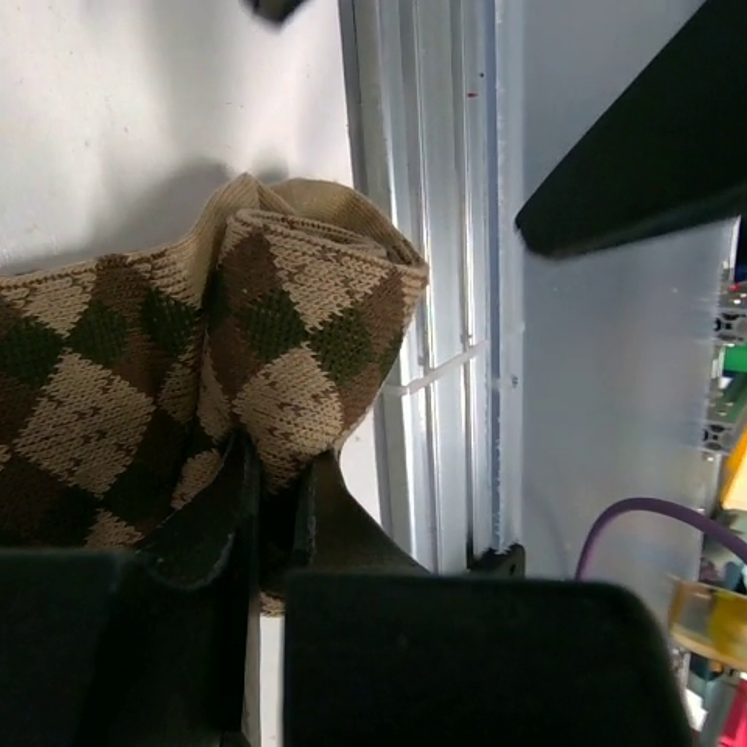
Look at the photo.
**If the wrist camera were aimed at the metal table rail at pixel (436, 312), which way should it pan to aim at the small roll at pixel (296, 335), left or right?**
Left.

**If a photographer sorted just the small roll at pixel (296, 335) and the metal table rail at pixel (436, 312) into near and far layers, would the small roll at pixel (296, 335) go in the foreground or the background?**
The foreground.

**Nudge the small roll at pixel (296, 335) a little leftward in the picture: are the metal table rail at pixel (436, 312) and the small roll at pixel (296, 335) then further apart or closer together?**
Further apart.

